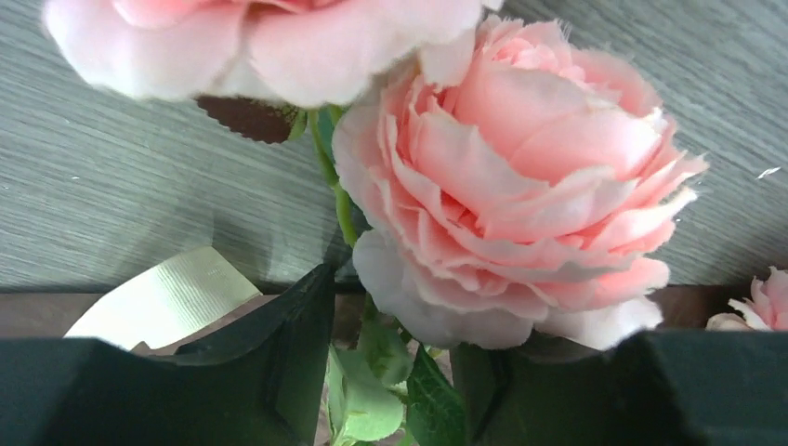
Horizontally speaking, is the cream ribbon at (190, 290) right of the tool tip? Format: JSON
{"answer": false}
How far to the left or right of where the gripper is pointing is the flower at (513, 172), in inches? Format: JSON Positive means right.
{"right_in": 0.9}
